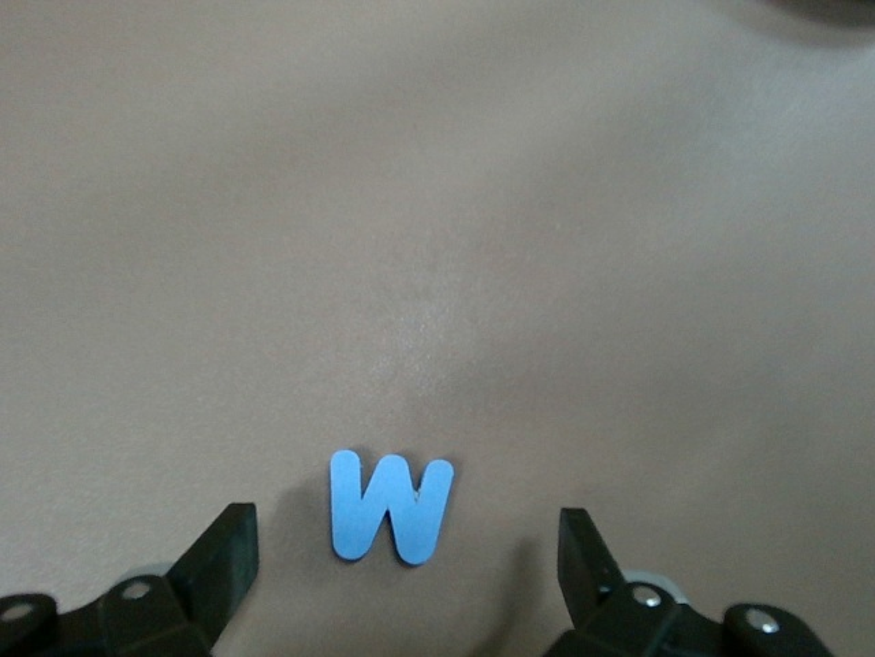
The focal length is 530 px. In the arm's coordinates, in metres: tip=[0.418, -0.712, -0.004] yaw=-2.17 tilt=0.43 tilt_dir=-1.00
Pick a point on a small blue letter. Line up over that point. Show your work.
Small blue letter: pixel (390, 505)
Going straight down, the gripper lands at: (408, 534)
Gap right in the image ≈ -0.006 m
Gap up in the image ≈ 0.009 m
Image right, in the arm's axes = (cos(yaw), sin(yaw)) = (cos(-2.17), sin(-2.17)) = (-0.564, -0.826)
Image up, in the arm's axes = (-sin(yaw), cos(yaw)) = (0.826, -0.564)
Move = gap right * image right + gap up * image up = -0.006 * (-0.564, -0.826) + 0.009 * (0.826, -0.564) = (0.011, 0.000) m
New position = tip + move = (0.418, -0.712) + (0.011, 0.000) = (0.429, -0.712) m
Distance to move = sqrt(0.011^2 + 0.000^2) = 0.011 m
Lined up before the move (within 0.02 m)? 0.011 < 0.02, so yes
